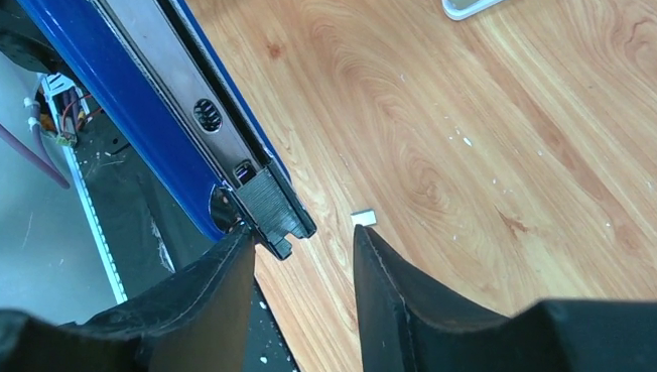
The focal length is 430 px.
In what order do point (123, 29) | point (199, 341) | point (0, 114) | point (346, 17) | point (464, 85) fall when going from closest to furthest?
point (199, 341) < point (123, 29) < point (464, 85) < point (346, 17) < point (0, 114)

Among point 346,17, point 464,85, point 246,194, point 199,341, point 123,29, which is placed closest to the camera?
point 199,341

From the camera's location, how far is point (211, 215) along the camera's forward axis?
0.142 meters

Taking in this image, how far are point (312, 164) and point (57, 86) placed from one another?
0.316m

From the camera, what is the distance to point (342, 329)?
1.147 feet

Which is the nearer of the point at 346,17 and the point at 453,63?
the point at 453,63

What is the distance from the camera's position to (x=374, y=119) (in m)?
0.380

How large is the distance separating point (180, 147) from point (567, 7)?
362mm

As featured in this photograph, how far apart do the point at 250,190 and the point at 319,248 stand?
0.774 feet

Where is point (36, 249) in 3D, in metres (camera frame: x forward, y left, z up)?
(0.427, 0.302, -0.066)

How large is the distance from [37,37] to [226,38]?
6.62 inches

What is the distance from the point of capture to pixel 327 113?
39.1 cm

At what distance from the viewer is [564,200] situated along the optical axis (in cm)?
33.4

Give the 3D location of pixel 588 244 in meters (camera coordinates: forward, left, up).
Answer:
(0.324, -0.189, -0.043)

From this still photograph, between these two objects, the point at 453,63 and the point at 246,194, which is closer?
the point at 246,194

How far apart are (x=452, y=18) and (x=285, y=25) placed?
155 mm

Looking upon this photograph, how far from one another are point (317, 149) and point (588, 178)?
0.213 m

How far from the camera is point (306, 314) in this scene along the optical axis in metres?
0.358

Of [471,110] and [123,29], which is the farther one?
[471,110]

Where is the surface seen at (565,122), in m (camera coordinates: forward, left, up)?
(0.345, -0.184, 0.049)

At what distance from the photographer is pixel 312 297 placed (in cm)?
36.0

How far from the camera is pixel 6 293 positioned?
425 mm

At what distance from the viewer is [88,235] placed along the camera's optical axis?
1.365 ft
